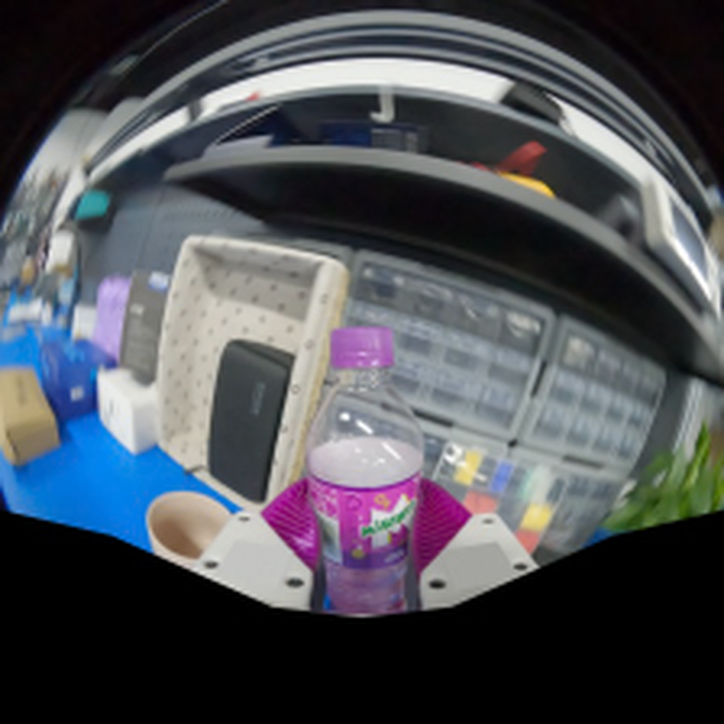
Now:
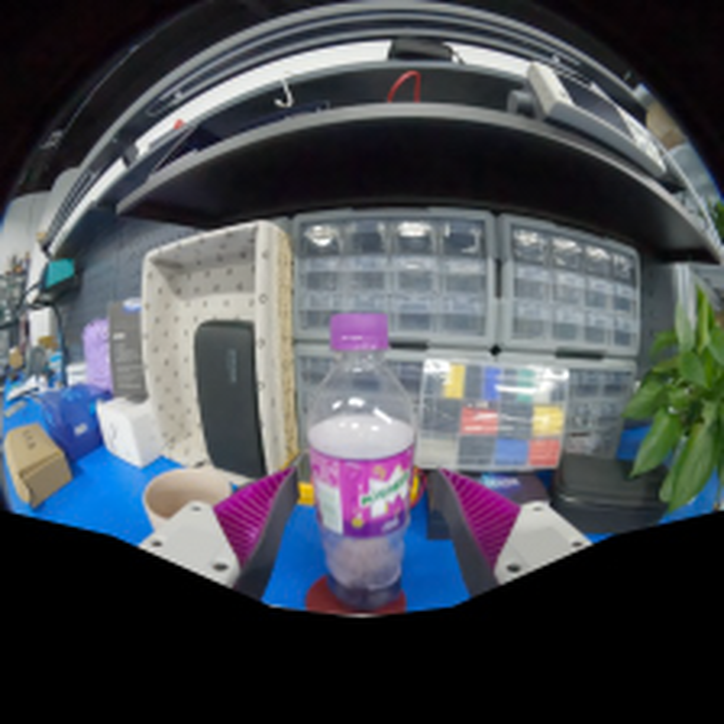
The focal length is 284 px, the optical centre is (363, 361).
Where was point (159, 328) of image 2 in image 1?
[184, 320]
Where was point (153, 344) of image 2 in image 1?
[173, 336]
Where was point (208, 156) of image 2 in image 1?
[284, 158]
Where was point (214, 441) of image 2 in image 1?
[218, 456]
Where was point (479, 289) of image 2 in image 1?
[519, 384]
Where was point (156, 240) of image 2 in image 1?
[199, 210]
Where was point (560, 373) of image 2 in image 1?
[561, 476]
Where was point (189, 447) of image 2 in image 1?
[186, 444]
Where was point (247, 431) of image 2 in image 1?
[256, 461]
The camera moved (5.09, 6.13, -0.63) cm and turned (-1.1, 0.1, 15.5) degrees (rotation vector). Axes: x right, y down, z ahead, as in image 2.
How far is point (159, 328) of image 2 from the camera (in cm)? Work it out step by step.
Match in image 1: (184, 320)
Lens distortion: too large to triangulate
Depth ~ 37.7 cm
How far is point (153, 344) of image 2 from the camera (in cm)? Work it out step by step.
Match in image 1: (173, 336)
Lens distortion: too large to triangulate
Depth ~ 36.4 cm
